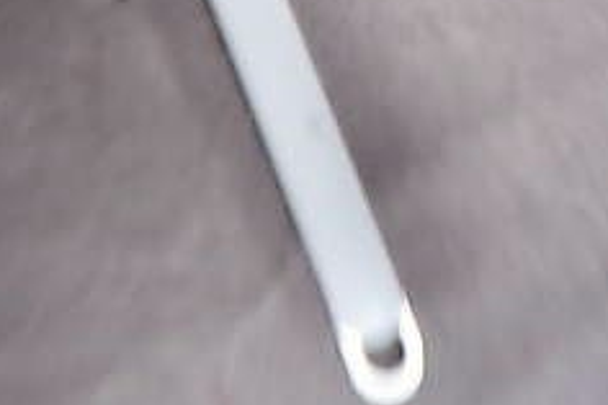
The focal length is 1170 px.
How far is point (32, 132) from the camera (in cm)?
29.8
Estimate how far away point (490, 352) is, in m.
0.301
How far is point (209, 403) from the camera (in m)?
0.285
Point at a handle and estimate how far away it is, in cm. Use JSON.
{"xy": [377, 328], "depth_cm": 29.6}
